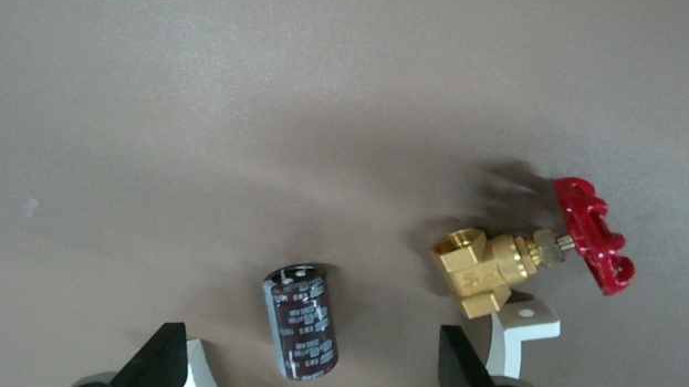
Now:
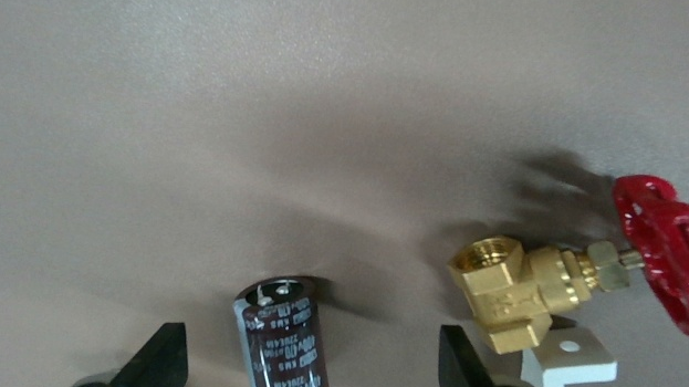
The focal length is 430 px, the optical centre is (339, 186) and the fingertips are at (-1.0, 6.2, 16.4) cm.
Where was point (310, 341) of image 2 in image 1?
[323, 311]
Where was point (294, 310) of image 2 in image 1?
[311, 286]
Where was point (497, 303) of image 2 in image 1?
[467, 278]
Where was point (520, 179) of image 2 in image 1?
[484, 183]
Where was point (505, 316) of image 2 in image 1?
[474, 289]
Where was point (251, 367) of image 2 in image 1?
[277, 332]
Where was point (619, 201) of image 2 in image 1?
[560, 198]
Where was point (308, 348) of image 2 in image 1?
[321, 317]
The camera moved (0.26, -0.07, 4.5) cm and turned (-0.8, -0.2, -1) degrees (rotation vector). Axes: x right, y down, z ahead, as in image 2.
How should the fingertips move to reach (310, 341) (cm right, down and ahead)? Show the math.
In image 1: (323, 311)
Lens distortion: small
Without the rotation = (323, 311) rotated by (0.8, 0.2, 1) degrees = (322, 304)
Parallax in y = 304 − 341 = -37 px
Pixels from centre = 304 − 186 = 118 px
Depth = (focal length × move down − pixels from centre × move ahead) / parallax = (430 × (-0.07) − 118 × 4.5) / (-37) = (-30.1 − 531) / (-37) = -561.1 / (-37) = 15.2 cm
Right of the camera = (x − centre x) × depth / focal length = (310 − 339) × 15.2 / 430 = -1.0 cm
Down from the camera = (y − centre y) × depth / focal length = (341 − 186) × 15.2 / 430 = 5.5 cm
Offset = (right, down, depth) − fingertips = (-1.0, 5.5, 15.2) − (-1.0, 6.2, 16.4) = (0.0, -0.7, -1.2) cm
Would the fingertips close on that exact spot? yes
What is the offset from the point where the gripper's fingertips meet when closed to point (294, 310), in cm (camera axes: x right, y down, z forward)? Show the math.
In image 1: (311, 286)
Lens distortion: small
Without the rotation = (311, 286) rotated by (0.8, 0.2, 1) degrees = (311, 279)
Parallax in y = 279 − 310 = -31 px
Pixels from centre = 279 − 186 = 93 px
Depth = (focal length × move down − pixels from centre × move ahead) / parallax = (430 × (-0.07) − 93 × 4.5) / (-31) = (-30.1 − 418.5) / (-31) = -448.6 / (-31) = 14.5 cm
Right of the camera = (x − centre x) × depth / focal length = (294 − 339) × 14.5 / 430 = -1.5 cm
Down from the camera = (y − centre y) × depth / focal length = (310 − 186) × 14.5 / 430 = 4.2 cm
Offset = (right, down, depth) − fingertips = (-1.5, 4.2, 14.5) − (-1.0, 6.2, 16.4) = (-0.5, -2.0, -1.9) cm
Would the fingertips close on that exact spot? no
